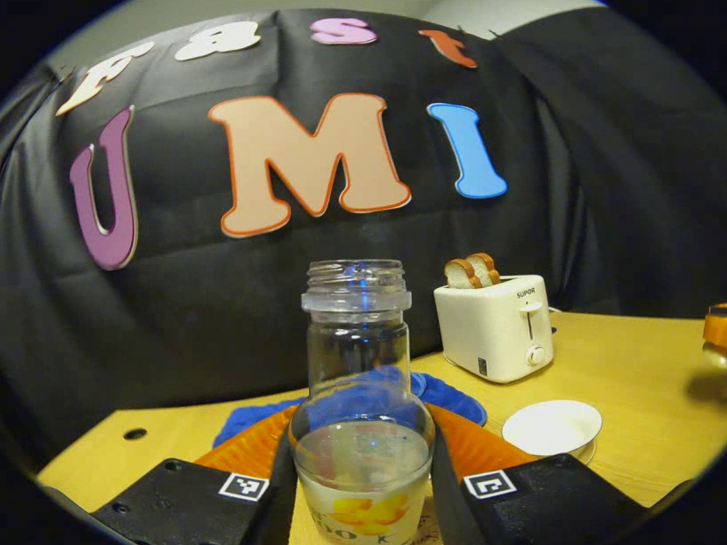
measured distance the spot at pixel [339, 430] to the spot at pixel [547, 383] (centimetres) ... 40
distant one of the open bottle located at [360, 402], the spot at pixel [547, 383] ... spot at pixel [547, 383]
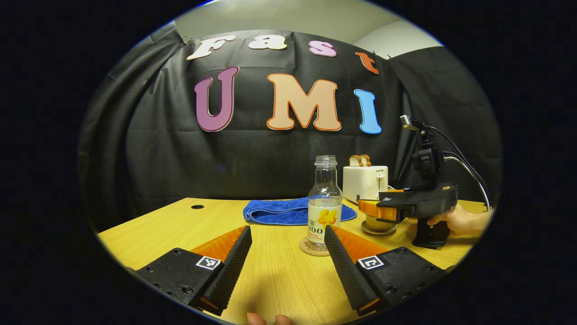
measured distance the round cork coaster located at [306, 249] to the spot at pixel [367, 76] (centimetres) ... 107
distant one of the spot at pixel [231, 87], the round cork coaster located at [306, 249] ... spot at pixel [231, 87]
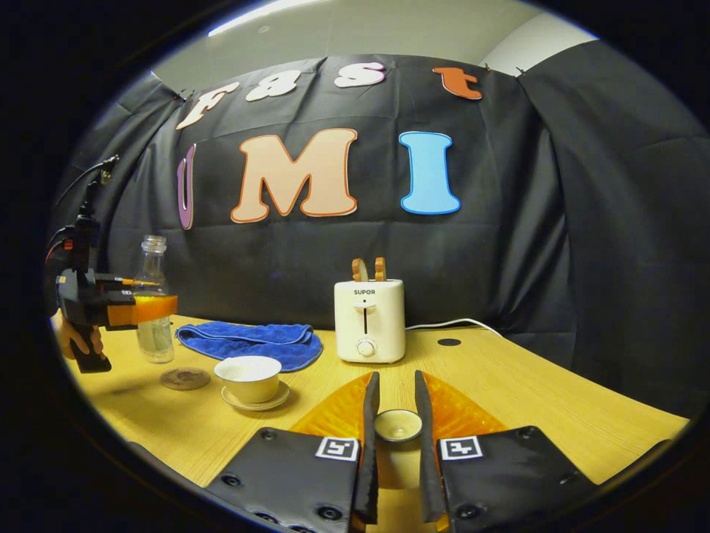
measured distance the spot at pixel [362, 279] to the spot at pixel [545, 235] (centimetres) ... 56
distant one of the spot at pixel [362, 279], the spot at pixel [322, 390] ... spot at pixel [362, 279]
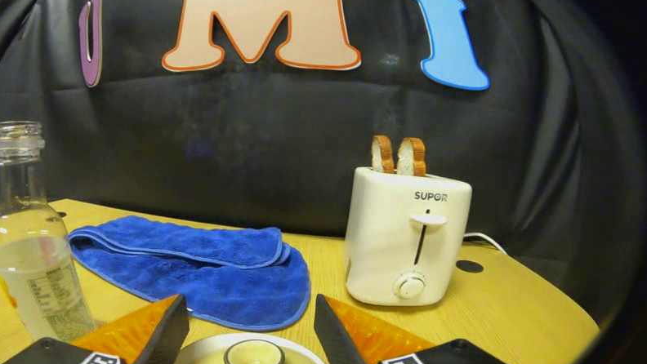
measured distance the folded blue towel located at [203, 268] to the white toaster located at [406, 240] (centimetres) ... 26
distant one of the spot at pixel [293, 201], the white toaster located at [406, 240] ... spot at pixel [293, 201]
